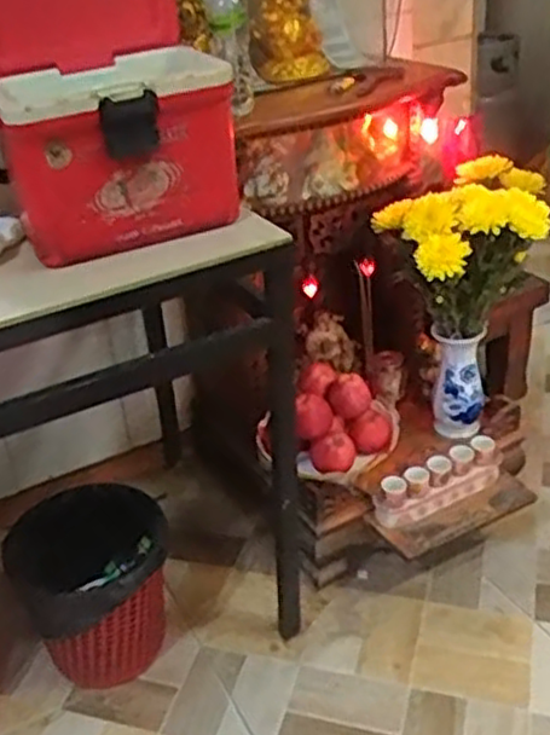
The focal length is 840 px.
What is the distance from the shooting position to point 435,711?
4.109 feet

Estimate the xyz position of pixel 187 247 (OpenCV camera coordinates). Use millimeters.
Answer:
(-108, -149, 1031)

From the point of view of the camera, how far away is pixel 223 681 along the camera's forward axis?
52.05 inches

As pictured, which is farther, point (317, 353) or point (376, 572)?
point (317, 353)

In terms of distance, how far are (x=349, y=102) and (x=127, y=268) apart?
0.547 meters

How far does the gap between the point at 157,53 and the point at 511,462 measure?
993mm

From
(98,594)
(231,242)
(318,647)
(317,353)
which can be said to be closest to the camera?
(231,242)

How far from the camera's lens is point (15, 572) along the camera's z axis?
1260 millimetres

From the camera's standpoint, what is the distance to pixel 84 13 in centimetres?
104.7

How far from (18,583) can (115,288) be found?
53.4 cm

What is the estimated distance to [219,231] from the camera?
3.461 ft

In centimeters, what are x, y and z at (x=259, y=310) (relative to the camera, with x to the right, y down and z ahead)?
(-2.1, -7.5, 108.6)

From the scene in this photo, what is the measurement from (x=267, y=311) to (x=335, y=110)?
1.413 ft

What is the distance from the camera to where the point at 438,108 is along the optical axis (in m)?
1.445

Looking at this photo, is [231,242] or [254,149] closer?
[231,242]

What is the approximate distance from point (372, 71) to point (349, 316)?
1.769 ft

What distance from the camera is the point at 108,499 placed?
1383 mm

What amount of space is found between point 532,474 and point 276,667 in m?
0.652

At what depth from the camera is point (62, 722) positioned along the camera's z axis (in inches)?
50.25

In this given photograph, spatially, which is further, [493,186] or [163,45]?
[493,186]

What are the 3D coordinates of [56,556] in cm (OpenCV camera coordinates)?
(-34.0, 29.4, 129.7)

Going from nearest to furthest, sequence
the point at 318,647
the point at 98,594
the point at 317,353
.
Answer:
the point at 98,594 < the point at 318,647 < the point at 317,353

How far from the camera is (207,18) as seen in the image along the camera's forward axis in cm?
128.4
